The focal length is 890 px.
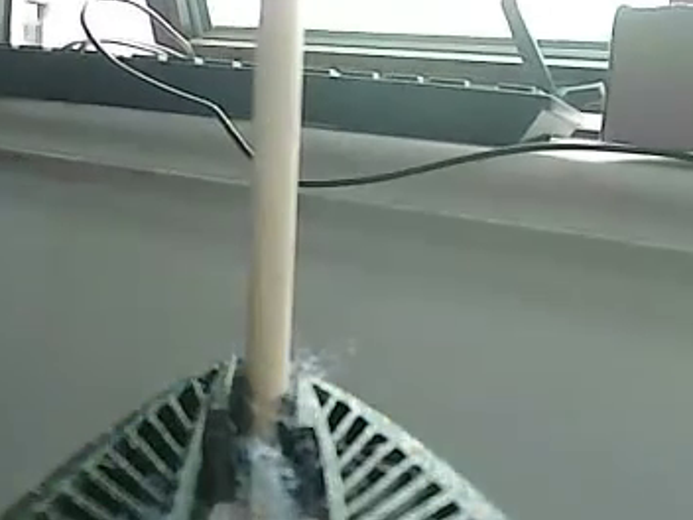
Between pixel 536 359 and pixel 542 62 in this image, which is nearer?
pixel 536 359

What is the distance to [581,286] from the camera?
0.358 metres

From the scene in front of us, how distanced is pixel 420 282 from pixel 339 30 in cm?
48.3

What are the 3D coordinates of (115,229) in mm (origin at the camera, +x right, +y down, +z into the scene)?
(-124, -16, 469)

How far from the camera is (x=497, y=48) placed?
2.415 ft

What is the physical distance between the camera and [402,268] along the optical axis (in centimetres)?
39.4

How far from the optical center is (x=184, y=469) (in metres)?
0.105

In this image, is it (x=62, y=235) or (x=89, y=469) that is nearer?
(x=89, y=469)

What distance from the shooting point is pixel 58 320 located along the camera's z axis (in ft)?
1.632

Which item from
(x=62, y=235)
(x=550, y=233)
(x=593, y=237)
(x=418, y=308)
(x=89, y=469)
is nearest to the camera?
(x=89, y=469)

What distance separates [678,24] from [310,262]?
191 millimetres

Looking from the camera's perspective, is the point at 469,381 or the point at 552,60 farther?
the point at 552,60

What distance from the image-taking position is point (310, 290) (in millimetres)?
418

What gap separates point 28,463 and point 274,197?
1.527 feet

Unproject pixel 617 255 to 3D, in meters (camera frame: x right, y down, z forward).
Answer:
(0.106, -0.002, 0.350)

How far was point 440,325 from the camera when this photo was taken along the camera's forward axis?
38.9cm

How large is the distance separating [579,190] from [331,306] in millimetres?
139

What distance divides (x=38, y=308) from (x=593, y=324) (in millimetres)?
310

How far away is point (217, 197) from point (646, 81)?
0.212m

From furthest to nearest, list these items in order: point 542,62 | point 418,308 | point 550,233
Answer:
point 542,62 → point 418,308 → point 550,233

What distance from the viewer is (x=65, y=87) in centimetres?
42.2

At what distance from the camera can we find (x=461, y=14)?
0.761 metres

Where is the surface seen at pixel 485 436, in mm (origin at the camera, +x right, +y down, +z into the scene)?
(59, 75, 386)
